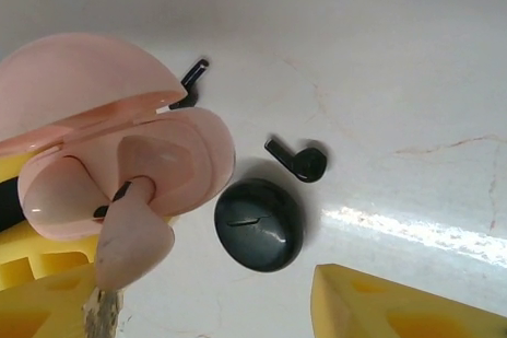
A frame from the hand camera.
In image coordinates, the gripper lies on the following side of the closed black case located at [259, 224]: left.
As viewed by the camera, the gripper fingers sit, relative to the black earbud, on the left.
For the closed black case located at [259, 224] versus the black earbud in the camera frame, the vertical direction is down.
